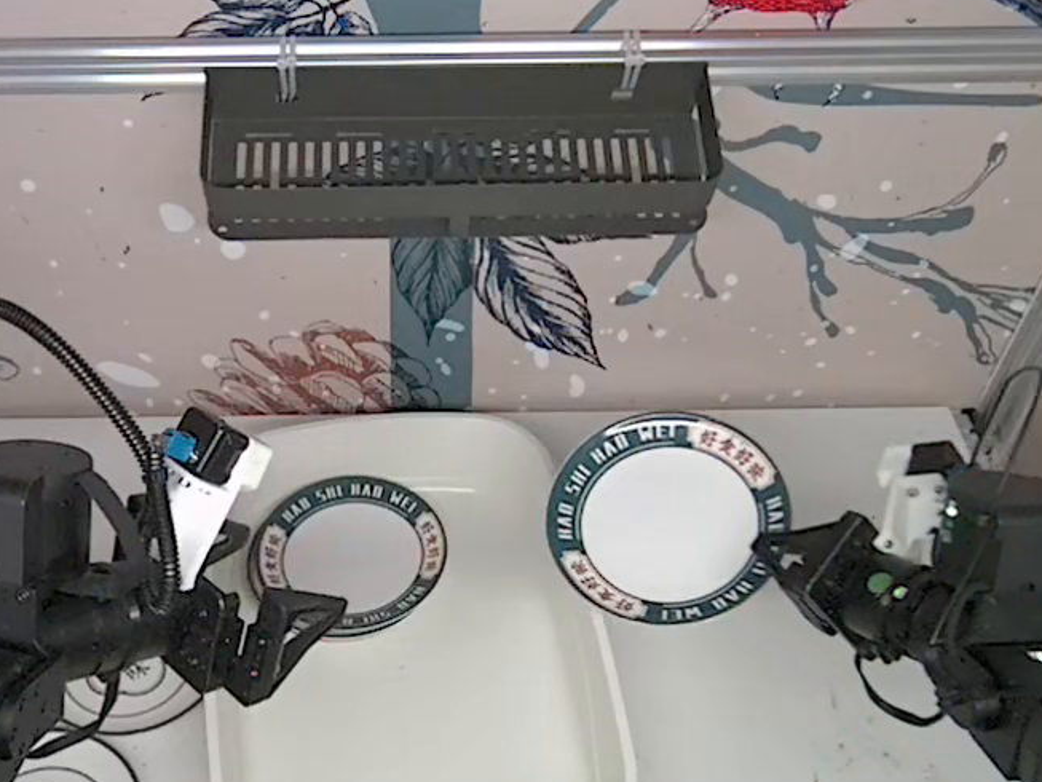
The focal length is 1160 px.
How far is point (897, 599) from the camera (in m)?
0.73
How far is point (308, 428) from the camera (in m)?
1.11
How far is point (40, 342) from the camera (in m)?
0.59
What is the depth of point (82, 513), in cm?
57.0
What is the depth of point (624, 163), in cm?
94.5
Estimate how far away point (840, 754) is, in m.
0.99
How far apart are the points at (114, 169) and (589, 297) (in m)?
0.48
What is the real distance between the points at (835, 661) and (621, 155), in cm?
47.8
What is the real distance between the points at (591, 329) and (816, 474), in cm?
27.9
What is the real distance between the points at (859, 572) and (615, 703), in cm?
23.2
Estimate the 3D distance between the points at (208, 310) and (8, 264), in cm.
19.6
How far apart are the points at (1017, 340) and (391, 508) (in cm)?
67.1
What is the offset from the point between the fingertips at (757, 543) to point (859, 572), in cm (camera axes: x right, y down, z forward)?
3.3, 1.7, -10.5
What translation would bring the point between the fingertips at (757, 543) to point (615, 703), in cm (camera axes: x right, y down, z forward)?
-9.4, 12.7, 5.6
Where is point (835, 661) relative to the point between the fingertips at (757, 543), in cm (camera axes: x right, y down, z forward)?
12.5, 10.8, 17.2
